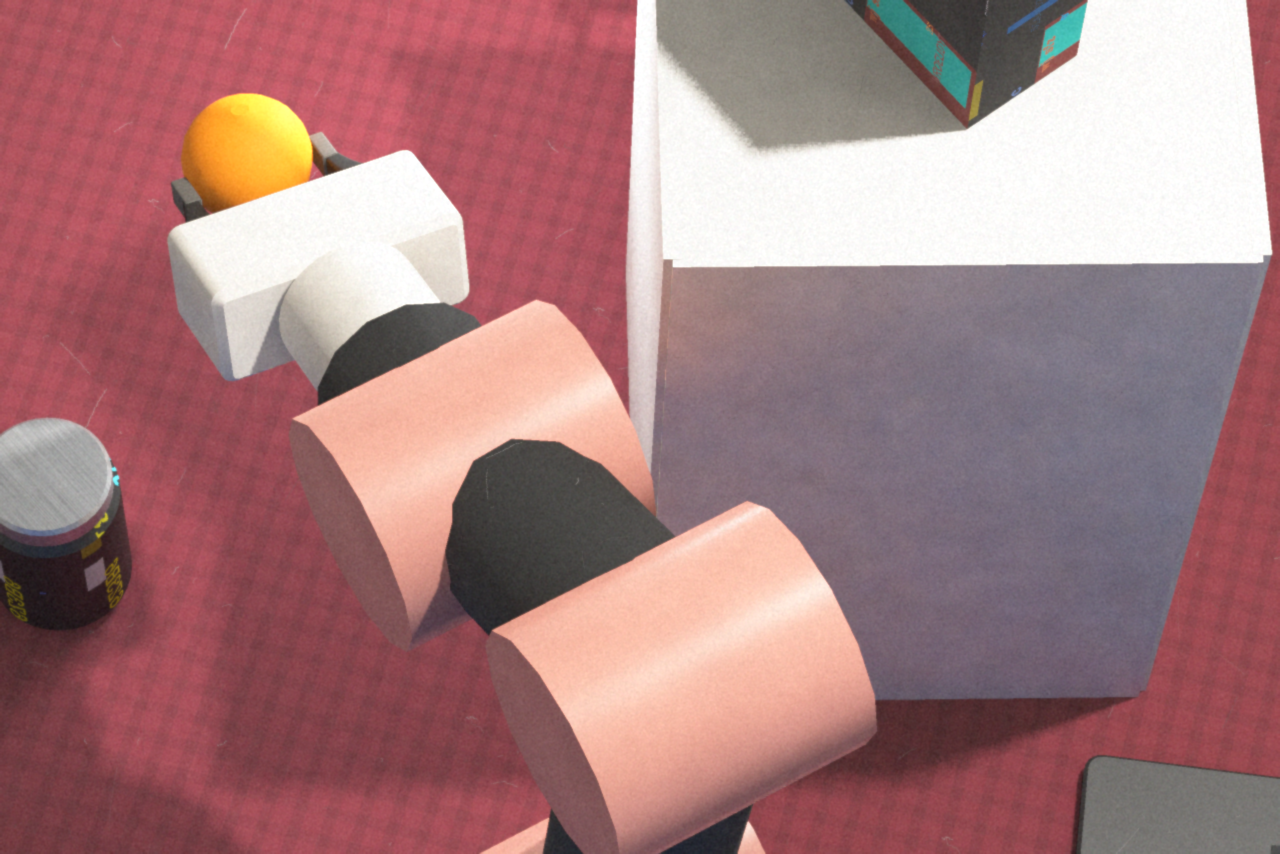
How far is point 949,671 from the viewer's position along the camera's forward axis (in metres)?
2.294

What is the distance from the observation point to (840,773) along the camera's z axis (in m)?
2.302

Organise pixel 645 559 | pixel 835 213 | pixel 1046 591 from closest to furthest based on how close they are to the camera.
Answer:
1. pixel 645 559
2. pixel 835 213
3. pixel 1046 591

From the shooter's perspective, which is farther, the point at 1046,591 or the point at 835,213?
the point at 1046,591

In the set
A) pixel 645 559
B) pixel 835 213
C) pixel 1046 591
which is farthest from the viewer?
pixel 1046 591

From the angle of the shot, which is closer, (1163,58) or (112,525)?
(1163,58)

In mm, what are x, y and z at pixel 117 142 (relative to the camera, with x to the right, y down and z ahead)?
(-279, -152, 2465)

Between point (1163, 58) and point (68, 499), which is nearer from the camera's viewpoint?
point (1163, 58)

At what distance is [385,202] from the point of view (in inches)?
80.49

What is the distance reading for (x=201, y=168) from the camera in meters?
2.087

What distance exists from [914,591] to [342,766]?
305 mm

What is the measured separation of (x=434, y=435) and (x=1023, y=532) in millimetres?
382

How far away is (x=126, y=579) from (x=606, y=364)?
10.92 inches

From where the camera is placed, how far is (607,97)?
2487mm

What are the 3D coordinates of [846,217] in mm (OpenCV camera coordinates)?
(87, -88, 1950)

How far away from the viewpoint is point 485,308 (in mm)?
2423

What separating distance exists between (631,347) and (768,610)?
58.3cm

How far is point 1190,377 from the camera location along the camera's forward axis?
6.668 feet

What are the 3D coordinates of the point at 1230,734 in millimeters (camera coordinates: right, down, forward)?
(296, 154, 2318)

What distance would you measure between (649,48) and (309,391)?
1.306 feet

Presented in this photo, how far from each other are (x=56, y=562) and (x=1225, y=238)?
2.068 ft

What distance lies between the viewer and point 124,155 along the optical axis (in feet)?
8.076

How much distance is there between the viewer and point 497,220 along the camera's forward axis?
2449mm
